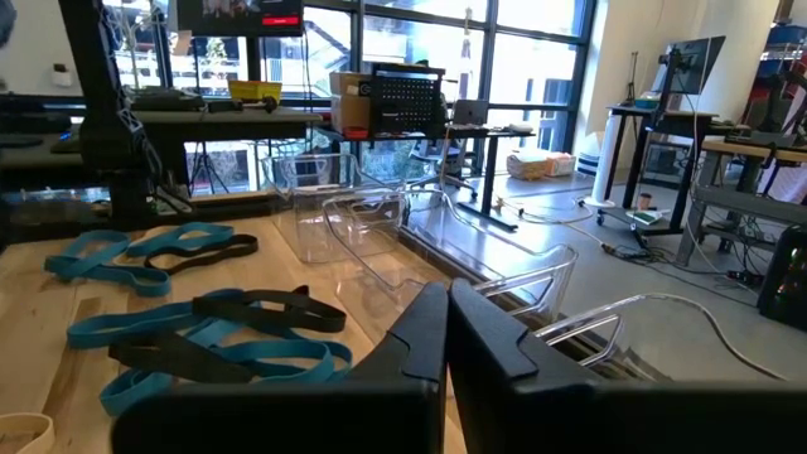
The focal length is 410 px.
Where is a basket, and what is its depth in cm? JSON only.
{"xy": [247, 90], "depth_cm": 127.4}
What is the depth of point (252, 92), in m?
1.273
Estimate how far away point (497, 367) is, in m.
0.063
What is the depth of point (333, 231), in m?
0.571
